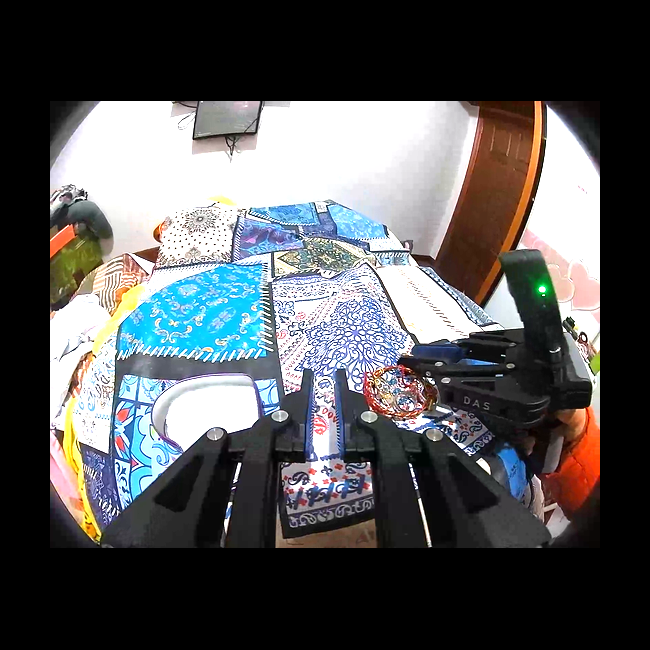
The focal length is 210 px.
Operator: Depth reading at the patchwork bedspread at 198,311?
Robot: 24.9 centimeters
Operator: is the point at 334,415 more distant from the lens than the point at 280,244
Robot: No
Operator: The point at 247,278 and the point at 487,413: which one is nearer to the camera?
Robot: The point at 487,413
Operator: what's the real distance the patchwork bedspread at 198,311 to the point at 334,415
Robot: 22.3 centimeters
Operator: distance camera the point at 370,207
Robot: 150.8 centimeters
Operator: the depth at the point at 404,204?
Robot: 156.2 centimeters
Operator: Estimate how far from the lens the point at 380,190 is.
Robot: 141.2 centimeters
